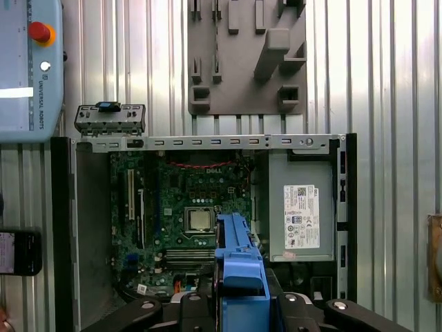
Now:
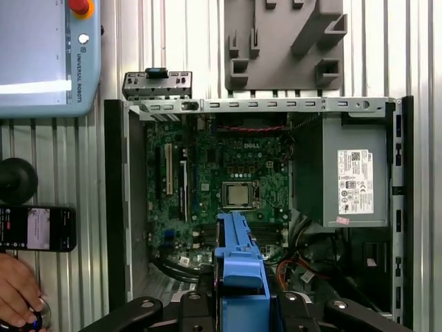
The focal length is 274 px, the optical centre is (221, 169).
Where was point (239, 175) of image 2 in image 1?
[201, 200]
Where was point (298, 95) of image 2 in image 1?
[261, 119]
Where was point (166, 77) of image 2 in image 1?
[118, 110]
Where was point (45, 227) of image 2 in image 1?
[10, 251]
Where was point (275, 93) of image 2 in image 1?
[238, 117]
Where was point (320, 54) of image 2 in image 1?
[282, 79]
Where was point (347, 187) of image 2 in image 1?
[293, 222]
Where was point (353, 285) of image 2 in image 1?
hidden
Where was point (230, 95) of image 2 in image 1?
[193, 120]
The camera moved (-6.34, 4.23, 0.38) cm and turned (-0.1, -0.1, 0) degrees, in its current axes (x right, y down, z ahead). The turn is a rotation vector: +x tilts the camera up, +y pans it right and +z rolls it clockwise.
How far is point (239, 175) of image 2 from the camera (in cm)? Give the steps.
Same point in image 1: (201, 200)
Lens distortion: small
Corrected for the turn = (201, 200) rotated by (0.1, 0.1, 0) degrees = (201, 200)
Shift in x = 201 - 239 = -38 px
Pixels from centre = 201 - 221 = -20 px
Depth = (focal length × move right - pixels from centre × move ahead) / shift = (274 × (-6.34) - (-20) × 0.38) / (-38) = (-1737.16 - (-7.6)) / (-38) = -1729.56 / (-38) = 45.5 cm
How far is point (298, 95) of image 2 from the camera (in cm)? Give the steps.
Same point in image 1: (261, 119)
Lens distortion: small
Corrected for the turn = (261, 119) rotated by (0.1, 0.1, 0) degrees = (262, 118)
Shift in x = 262 - 298 = -36 px
Pixels from centre = 262 - 221 = 41 px
Depth = (focal length × move right - pixels from centre × move ahead) / shift = (274 × (-6.34) - 41 × 0.38) / (-36) = (-1737.16 - 15.58) / (-36) = -1752.74 / (-36) = 48.7 cm
